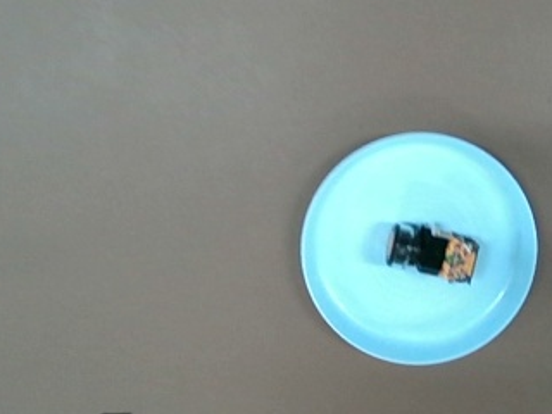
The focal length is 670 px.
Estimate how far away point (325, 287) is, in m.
0.541
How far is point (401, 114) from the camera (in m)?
0.532
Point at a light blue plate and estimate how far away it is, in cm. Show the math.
Position in the image: (399, 314)
Opposite edges: (336, 331), (501, 166)
Apparent size = sqrt((501 - 336)**2 + (331 - 166)**2) = 233 px
Physical size ~ 18.6 cm
Distance = focal length * physical size / apparent size = 670 * 18.6 / 233 = 53.5 cm
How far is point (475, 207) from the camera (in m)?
0.536
